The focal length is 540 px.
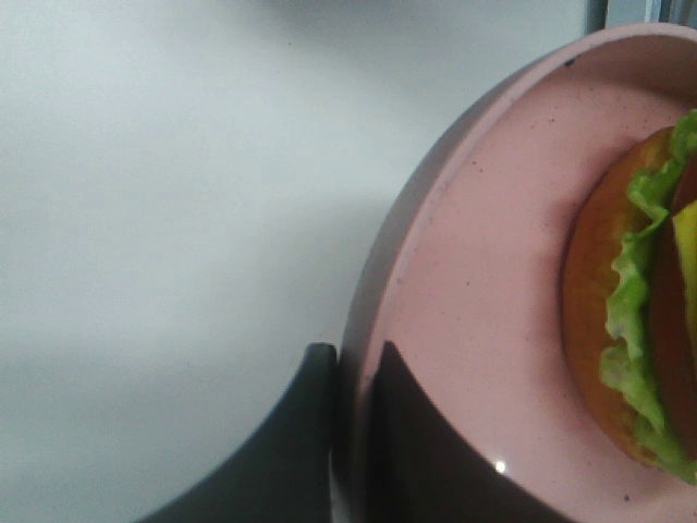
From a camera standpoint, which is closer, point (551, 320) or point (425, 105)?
point (551, 320)

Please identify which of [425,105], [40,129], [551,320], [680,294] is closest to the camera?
[680,294]

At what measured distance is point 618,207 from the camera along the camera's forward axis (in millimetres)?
133

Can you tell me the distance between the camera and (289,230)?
269 mm

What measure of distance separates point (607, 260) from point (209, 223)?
17.2 centimetres

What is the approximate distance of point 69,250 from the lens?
221 mm

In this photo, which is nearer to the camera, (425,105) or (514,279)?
(514,279)

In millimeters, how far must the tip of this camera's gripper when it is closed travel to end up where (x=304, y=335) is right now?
157

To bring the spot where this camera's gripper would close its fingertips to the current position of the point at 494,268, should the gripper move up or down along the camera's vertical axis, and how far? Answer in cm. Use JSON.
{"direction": "up", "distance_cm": 2.5}

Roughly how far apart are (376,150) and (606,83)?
16.6 cm

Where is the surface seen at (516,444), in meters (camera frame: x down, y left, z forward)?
(0.050, -0.041, 0.135)

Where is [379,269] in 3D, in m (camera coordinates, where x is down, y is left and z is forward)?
(0.005, -0.006, 0.099)

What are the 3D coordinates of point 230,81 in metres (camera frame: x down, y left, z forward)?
(-0.076, 0.056, 0.258)

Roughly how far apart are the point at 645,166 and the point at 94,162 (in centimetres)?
19.8

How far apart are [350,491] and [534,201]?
0.081 m

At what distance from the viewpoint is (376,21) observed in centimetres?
30.0

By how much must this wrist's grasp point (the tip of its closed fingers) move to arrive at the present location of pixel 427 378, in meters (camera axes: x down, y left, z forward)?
(0.000, -0.018, 0.003)

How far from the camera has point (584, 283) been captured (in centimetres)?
13.6

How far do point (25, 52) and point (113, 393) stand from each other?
141 millimetres

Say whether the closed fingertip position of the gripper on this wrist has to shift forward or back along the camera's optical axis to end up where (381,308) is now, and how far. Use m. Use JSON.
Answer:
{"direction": "back", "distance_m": 0.028}

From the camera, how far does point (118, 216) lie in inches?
9.04

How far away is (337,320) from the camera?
287mm

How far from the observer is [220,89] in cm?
25.4

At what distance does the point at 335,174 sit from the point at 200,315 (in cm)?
9.7

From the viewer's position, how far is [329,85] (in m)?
0.285

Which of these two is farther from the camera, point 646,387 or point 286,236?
point 286,236

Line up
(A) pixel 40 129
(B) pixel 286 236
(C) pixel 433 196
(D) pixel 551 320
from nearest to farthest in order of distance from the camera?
(C) pixel 433 196, (D) pixel 551 320, (A) pixel 40 129, (B) pixel 286 236
